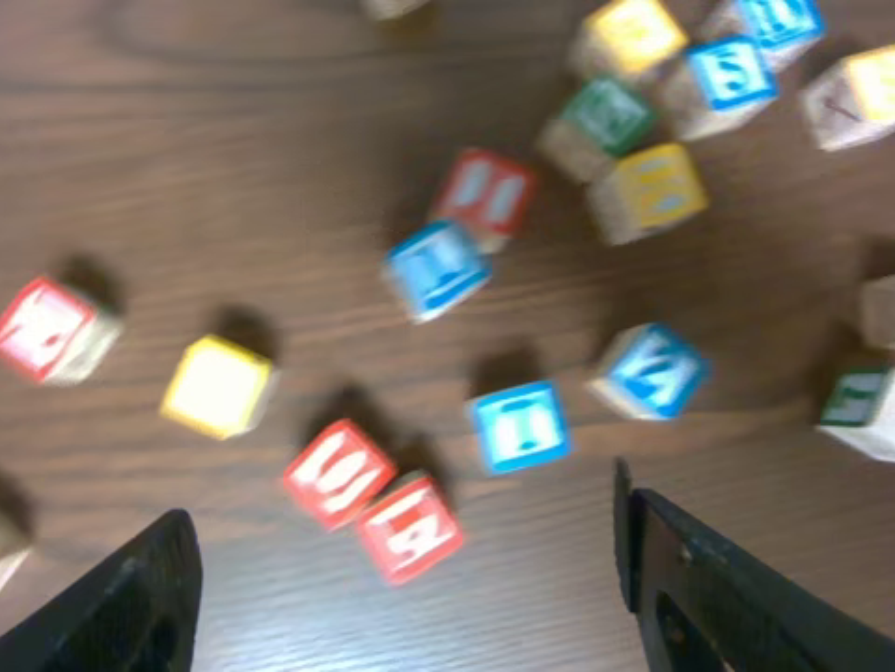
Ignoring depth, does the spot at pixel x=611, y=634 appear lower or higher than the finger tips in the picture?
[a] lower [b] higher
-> a
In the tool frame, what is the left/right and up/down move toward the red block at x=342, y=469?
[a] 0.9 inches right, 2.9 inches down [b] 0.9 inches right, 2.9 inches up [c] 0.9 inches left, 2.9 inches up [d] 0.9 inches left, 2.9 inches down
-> d
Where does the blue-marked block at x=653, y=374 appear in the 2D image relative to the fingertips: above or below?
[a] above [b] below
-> a
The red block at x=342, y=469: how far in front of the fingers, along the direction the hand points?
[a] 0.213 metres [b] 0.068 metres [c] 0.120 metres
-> c
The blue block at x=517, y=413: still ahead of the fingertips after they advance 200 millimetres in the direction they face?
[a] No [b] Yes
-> a
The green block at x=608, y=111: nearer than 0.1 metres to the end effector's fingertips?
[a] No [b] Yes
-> a
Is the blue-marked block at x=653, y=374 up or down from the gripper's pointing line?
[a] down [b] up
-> a
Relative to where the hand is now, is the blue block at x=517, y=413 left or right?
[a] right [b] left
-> a
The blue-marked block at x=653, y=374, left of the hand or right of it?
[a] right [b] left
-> a
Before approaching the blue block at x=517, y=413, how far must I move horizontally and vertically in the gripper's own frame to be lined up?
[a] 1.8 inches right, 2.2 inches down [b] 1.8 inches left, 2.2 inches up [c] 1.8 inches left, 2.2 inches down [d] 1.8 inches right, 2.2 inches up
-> a
